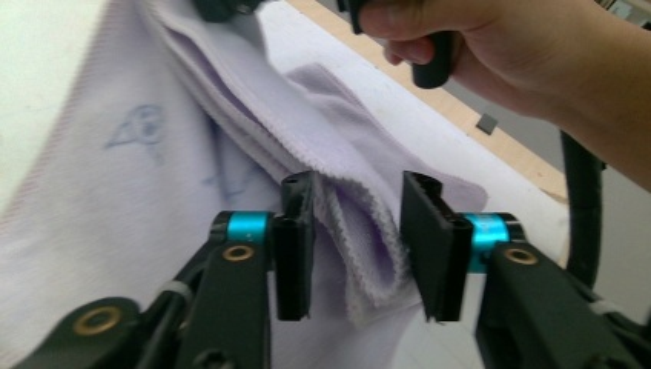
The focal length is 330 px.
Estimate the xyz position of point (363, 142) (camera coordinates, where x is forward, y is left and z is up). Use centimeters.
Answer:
(25.8, -3.0, 3.2)

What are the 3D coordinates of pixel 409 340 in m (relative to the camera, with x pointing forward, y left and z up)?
(0.176, -0.045, -0.083)

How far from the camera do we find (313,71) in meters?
0.308

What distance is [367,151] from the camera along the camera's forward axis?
25.2cm

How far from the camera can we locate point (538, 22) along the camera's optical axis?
0.147m

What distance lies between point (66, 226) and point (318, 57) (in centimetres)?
28.7

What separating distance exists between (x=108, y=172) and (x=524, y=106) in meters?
0.233

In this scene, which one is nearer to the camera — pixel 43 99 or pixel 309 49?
pixel 43 99

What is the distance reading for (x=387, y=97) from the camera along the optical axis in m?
0.353

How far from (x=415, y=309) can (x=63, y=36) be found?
31.3 centimetres

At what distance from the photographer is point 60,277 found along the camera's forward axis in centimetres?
13.4

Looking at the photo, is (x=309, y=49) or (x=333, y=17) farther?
(x=333, y=17)

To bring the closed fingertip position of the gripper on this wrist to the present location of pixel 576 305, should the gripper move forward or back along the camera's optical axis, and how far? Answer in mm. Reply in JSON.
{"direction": "back", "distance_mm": 55}

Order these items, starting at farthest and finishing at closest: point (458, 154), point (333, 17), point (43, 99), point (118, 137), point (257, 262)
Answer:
point (333, 17) → point (458, 154) → point (43, 99) → point (118, 137) → point (257, 262)

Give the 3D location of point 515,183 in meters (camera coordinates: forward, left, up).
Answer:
(0.319, -0.184, 0.000)

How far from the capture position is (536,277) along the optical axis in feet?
0.210

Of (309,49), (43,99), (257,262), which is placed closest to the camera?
(257,262)

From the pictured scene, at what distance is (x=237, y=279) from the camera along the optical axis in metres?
0.062

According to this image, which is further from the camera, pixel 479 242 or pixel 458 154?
pixel 458 154

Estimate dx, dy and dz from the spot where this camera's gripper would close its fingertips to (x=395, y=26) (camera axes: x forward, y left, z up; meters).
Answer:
(0.041, -0.022, 0.079)

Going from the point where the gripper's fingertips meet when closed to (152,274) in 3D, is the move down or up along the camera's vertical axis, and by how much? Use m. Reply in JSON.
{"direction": "down", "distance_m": 0.034}

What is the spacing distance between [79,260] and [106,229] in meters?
0.019

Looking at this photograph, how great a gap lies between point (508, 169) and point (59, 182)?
360 millimetres

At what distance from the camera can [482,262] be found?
78 millimetres

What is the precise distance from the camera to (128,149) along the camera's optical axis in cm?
17.1

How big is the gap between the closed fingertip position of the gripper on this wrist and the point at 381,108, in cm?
23.9

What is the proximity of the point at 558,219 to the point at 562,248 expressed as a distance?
37 millimetres
